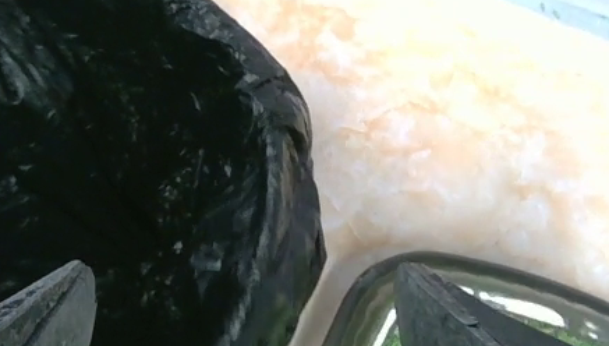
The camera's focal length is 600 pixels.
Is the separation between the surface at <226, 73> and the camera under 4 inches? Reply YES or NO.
NO
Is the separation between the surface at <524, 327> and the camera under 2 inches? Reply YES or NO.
NO
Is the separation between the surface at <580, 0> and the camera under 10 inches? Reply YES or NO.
NO
